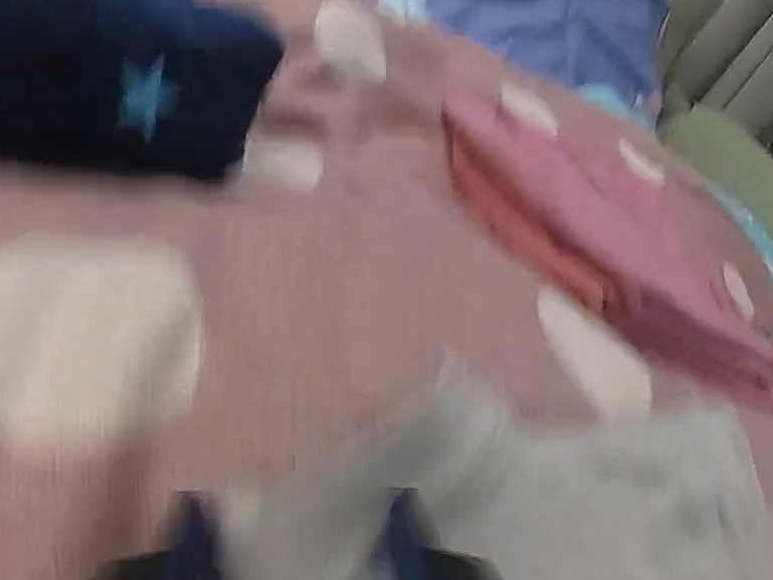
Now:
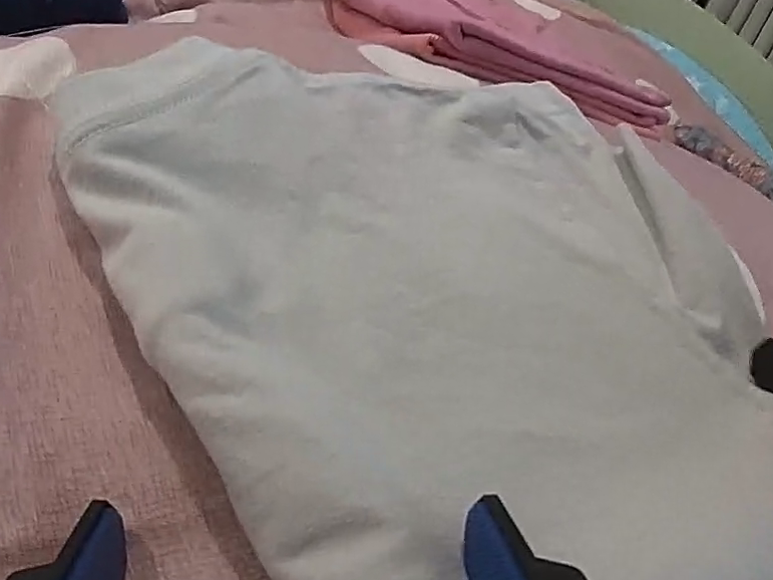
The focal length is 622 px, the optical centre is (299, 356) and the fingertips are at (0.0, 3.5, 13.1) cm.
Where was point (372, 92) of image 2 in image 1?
[595, 475]
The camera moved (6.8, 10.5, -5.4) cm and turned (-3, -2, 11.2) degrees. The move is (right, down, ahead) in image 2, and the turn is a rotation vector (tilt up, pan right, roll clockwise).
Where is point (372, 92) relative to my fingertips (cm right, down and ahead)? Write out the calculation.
Same point in image 1: (595, 475)
Lens distortion: too large to triangulate
Estimated depth ≈ 20.4 cm
Right of the camera ≈ 2.6 cm
Down from the camera ≈ -9.3 cm
Offset = (right, down, depth) − fingertips = (2.6, -9.3, 20.4) − (0.0, 3.5, 13.1) = (2.6, -12.8, 7.3) cm
Between the fingers? no
